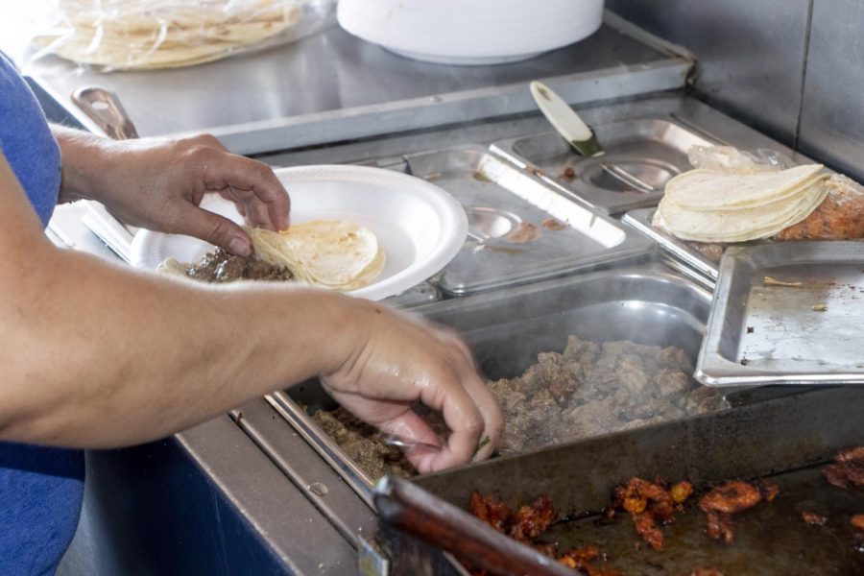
The longest measurement of the white foam plate seen at (x=355, y=200) is around 0.28 m.
A string stretched from the metal steam tray seen at (x=533, y=331) to the white foam plate seen at (x=355, y=200) would measure 0.22 m.
